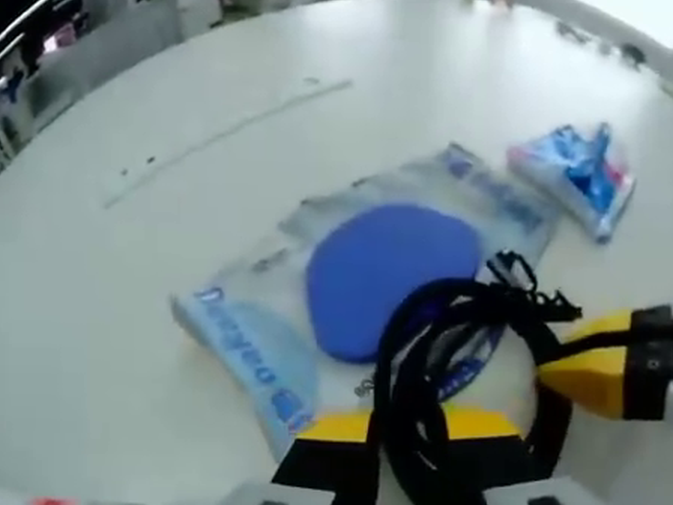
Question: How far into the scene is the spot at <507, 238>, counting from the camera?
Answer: I'd say 17.9 centimeters.

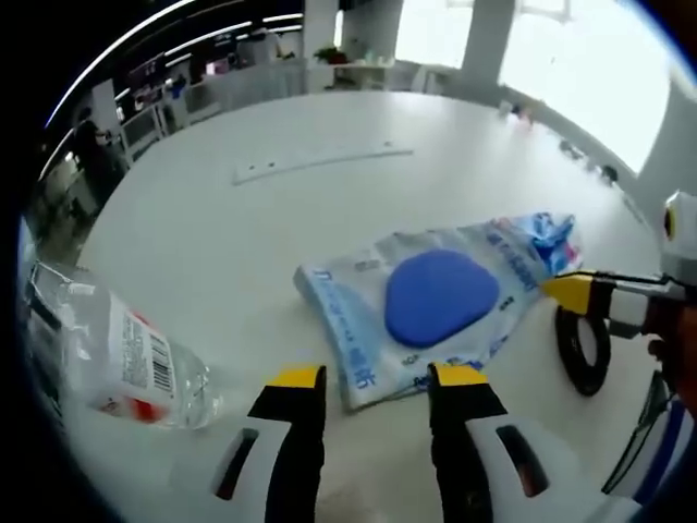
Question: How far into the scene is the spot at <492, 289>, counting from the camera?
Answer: I'd say 19.3 centimeters.

